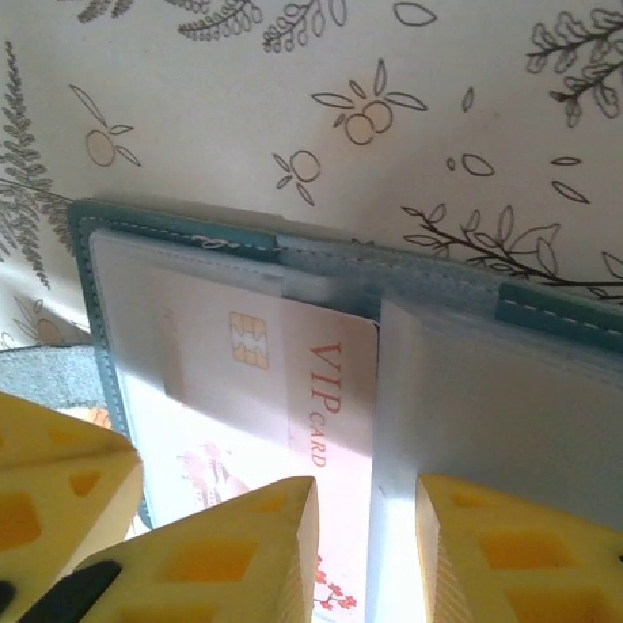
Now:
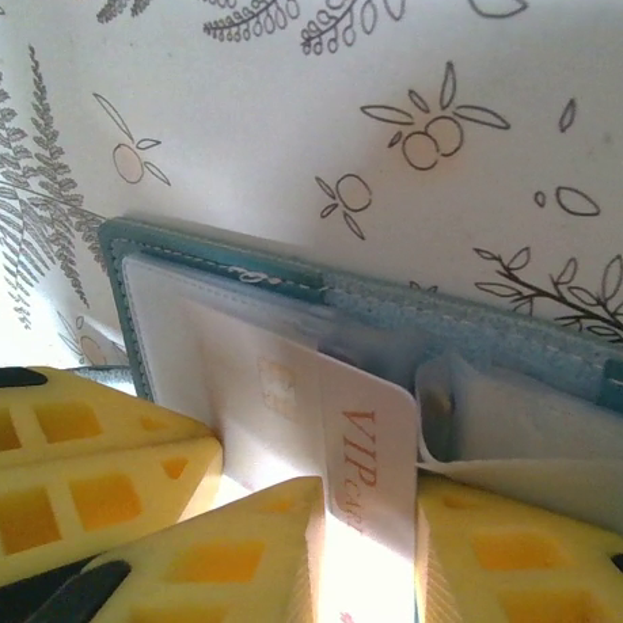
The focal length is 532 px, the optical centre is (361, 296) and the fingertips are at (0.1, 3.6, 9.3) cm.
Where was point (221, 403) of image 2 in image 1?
[190, 363]
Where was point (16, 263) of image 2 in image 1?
out of view
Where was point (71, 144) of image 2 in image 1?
[42, 132]
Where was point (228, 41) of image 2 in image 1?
[200, 40]
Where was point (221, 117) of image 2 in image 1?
[191, 104]
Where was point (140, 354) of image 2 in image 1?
[103, 328]
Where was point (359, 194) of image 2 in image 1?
[309, 167]
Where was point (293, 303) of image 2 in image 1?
[252, 263]
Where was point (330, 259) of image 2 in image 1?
[284, 224]
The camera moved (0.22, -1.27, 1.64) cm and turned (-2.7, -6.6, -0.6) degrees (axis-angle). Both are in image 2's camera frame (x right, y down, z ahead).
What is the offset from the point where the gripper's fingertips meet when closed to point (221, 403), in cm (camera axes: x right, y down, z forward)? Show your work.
Match in image 1: (190, 363)
Lens distortion: small
Without the rotation = (190, 363) rotated by (2.7, 6.6, 0.6) degrees = (256, 335)
Shift in y = 335 - 403 = -68 px
Pixels from centre = 335 - 296 = 39 px
Depth = (focal length * move down - pixels from centre * move ahead) / shift = (532 * (-1.27) - 39 * 1.64) / (-68) = (-675.64 - 63.96) / (-68) = -739.6 / (-68) = 10.9 cm
Right of the camera = (x - centre x) * depth / focal length = (221 - 361) * 10.9 / 532 = -2.9 cm
Down from the camera = (y - centre y) * depth / focal length = (403 - 296) * 10.9 / 532 = 2.2 cm
From the fingertips = (right, down, depth) - fingertips = (-2.9, 2.2, 10.9) - (0.1, 3.6, 9.3) = (-3.0, -1.4, 1.6) cm
Would the fingertips close on that exact spot? no
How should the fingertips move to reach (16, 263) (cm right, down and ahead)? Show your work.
Match in image 1: out of view, so can't triangulate
Depth by eye ≈ 15.0 cm
Right of the camera = (x - centre x) * depth / focal length = (16 - 361) * 15.0 / 532 = -9.7 cm
Down from the camera = (y - centre y) * depth / focal length = (263 - 296) * 15.0 / 532 = -0.9 cm
From the fingertips = (right, down, depth) - fingertips = (-9.7, -0.9, 15.0) - (0.1, 3.6, 9.3) = (-9.8, -4.5, 5.7) cm
Would the fingertips close on that exact spot? no
